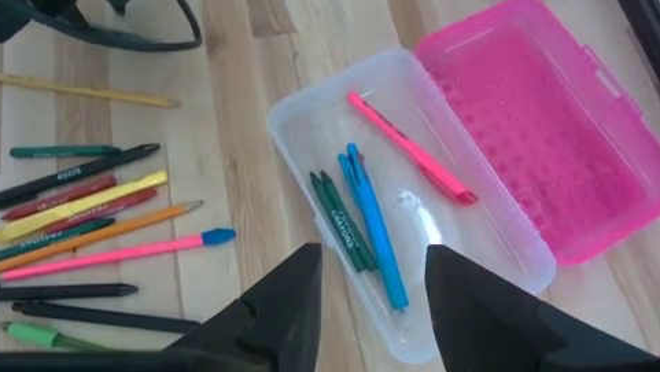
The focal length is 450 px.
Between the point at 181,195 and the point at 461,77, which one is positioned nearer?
the point at 181,195

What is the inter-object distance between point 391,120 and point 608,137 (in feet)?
0.613

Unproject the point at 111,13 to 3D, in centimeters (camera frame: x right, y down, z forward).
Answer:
(-20.3, -16.1, 41.4)

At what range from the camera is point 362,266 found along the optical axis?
0.336 metres

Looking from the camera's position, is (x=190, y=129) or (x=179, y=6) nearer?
(x=190, y=129)

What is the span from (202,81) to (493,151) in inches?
10.18

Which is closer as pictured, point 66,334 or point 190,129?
point 66,334

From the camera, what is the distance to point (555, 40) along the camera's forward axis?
0.390m

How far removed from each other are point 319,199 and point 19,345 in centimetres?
24.1

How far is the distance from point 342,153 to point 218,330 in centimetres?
31.1

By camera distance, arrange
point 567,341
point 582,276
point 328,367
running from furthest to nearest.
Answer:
point 582,276, point 328,367, point 567,341

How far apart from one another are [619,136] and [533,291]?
0.166 metres

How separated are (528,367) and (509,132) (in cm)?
35.1

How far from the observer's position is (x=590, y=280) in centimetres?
34.4

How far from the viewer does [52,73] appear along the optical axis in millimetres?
391

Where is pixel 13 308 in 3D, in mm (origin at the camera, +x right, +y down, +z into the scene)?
(-230, 89, 322)

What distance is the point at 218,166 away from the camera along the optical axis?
1.205 ft

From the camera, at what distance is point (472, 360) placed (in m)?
0.079

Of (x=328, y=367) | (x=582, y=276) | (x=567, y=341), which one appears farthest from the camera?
(x=582, y=276)

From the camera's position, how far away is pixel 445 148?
36.7cm

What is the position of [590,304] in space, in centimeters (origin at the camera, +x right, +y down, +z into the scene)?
(20.1, 9.1, 33.9)

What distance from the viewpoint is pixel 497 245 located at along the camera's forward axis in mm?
347

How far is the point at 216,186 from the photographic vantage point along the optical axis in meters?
0.362
